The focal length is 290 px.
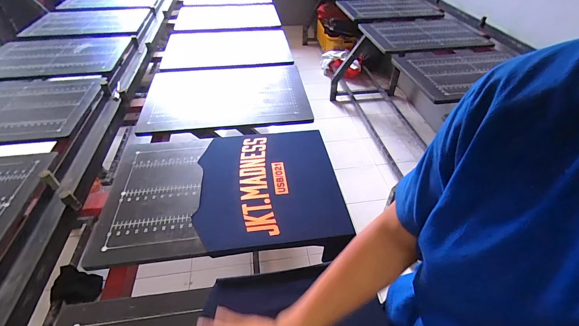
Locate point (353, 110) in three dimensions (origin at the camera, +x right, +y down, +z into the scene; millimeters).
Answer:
(598, -486, 2703)

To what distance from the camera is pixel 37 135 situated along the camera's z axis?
965mm

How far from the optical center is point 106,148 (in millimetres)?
972

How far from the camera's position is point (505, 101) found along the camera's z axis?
9.37 inches

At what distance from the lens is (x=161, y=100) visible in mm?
1422

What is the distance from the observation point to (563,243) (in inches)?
8.32

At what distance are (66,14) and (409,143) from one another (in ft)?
8.705

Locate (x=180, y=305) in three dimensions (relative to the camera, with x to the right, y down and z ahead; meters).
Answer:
(-0.209, 0.274, 0.561)

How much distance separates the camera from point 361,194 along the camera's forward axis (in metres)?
1.983

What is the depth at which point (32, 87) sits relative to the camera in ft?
4.026

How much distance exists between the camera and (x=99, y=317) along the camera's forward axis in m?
0.542

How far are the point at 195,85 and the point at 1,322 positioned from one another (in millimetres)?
1076

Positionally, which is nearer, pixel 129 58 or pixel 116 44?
pixel 129 58

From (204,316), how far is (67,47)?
1.798 meters

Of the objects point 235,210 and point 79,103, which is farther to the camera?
point 79,103

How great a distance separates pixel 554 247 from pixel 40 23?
9.007ft

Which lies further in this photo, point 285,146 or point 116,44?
point 116,44

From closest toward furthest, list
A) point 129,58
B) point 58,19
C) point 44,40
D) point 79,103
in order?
point 79,103
point 129,58
point 44,40
point 58,19

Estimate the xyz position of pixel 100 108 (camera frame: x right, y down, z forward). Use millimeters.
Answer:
(-730, -211, 1123)

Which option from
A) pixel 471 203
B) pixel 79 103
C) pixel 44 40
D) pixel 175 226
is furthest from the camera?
pixel 44 40

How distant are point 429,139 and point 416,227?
244.1cm

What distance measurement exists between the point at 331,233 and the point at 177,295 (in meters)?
0.352

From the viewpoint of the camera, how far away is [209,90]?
1.382 meters
